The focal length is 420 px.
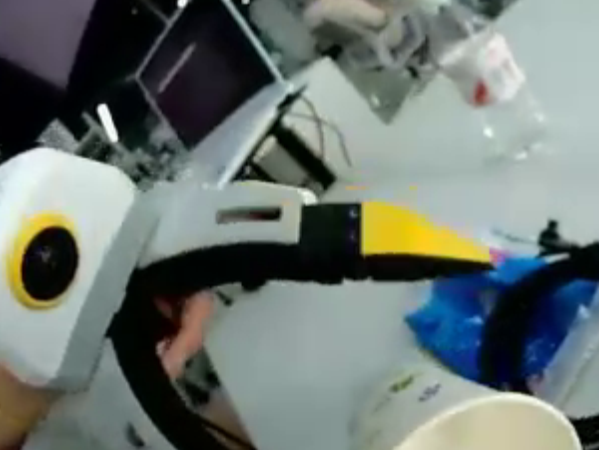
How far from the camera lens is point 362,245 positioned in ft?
0.459

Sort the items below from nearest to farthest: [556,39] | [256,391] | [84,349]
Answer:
[84,349]
[256,391]
[556,39]

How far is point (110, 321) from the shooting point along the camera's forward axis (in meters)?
0.144

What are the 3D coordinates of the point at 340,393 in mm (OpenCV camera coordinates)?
(30, 127, 303)

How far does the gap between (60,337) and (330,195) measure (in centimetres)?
51.5

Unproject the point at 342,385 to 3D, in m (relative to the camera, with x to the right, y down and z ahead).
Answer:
(0.032, 0.123, 0.309)

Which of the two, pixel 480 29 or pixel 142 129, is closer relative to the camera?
pixel 480 29

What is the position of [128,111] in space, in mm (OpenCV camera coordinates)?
(-1792, -1251, 4110)

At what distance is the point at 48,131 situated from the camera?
12.938 ft

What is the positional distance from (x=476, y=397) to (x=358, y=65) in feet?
9.417

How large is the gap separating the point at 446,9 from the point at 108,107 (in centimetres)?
448.1

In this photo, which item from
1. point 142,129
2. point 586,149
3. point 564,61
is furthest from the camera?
point 142,129

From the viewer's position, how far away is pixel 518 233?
0.286m

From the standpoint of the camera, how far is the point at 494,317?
20.6cm

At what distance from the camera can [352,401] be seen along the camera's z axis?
28.7 centimetres

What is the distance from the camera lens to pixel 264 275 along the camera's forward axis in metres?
0.154

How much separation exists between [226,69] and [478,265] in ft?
2.096

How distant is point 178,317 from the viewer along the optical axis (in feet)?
0.564

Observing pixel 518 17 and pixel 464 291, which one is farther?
pixel 518 17

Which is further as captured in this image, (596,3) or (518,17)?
(518,17)

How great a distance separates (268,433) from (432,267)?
0.262 m

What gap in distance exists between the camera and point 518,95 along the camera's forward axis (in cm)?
31.4

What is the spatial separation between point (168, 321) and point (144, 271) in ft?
0.097
